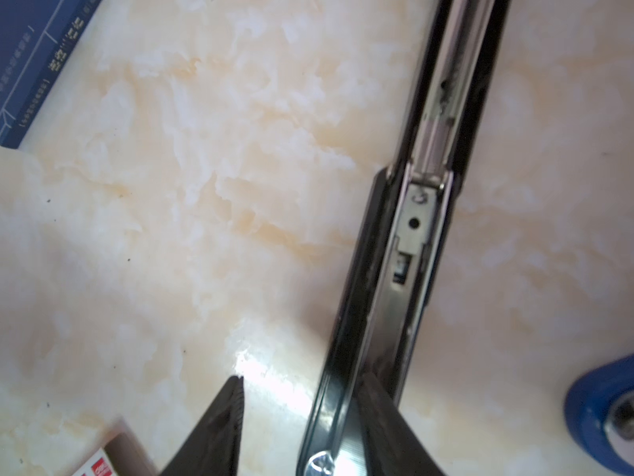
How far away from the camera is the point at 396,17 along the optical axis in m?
0.12

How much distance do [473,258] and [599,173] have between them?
55 millimetres

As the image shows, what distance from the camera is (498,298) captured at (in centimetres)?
11.8

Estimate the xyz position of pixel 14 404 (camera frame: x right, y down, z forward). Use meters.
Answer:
(-0.195, 0.100, 0.156)

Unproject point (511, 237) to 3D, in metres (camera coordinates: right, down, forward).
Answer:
(0.080, 0.000, 0.117)

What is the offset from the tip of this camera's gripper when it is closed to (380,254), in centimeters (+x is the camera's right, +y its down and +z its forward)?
(3.1, -4.5, 0.7)

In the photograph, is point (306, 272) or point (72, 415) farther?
point (72, 415)

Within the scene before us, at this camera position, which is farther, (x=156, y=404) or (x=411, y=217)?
(x=156, y=404)

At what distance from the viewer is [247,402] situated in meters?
0.13

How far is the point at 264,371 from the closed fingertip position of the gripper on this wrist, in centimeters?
4.5

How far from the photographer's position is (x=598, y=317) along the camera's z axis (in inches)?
4.47

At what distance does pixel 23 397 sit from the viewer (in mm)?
155

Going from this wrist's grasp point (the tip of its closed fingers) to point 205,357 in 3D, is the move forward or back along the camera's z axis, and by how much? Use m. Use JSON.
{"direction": "forward", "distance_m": 0.044}

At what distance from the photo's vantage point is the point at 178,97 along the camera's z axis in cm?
13.7

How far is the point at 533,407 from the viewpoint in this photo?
0.384ft

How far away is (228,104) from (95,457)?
0.625 feet

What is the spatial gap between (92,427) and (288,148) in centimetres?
19.0

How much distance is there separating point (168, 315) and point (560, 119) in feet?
0.66

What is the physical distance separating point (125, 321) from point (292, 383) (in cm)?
10.0

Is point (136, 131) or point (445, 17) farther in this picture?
point (136, 131)

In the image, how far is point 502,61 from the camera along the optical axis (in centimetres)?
11.7

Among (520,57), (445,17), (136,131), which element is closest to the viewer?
(445,17)

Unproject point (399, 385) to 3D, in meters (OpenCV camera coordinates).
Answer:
(0.031, 0.054, 0.106)

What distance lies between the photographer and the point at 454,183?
97 mm

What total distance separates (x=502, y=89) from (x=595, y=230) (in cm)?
6.4

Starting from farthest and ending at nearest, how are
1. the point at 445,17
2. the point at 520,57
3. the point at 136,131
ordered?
the point at 136,131 > the point at 520,57 > the point at 445,17

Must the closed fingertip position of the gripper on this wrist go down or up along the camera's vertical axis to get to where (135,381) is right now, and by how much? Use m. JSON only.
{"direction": "down", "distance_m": 0.025}
